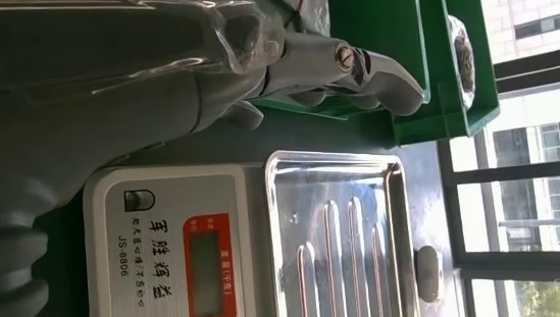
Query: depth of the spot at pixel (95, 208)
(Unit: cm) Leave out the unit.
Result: 25.5
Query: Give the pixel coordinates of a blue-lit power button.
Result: Not found
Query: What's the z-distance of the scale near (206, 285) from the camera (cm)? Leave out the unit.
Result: 26.8
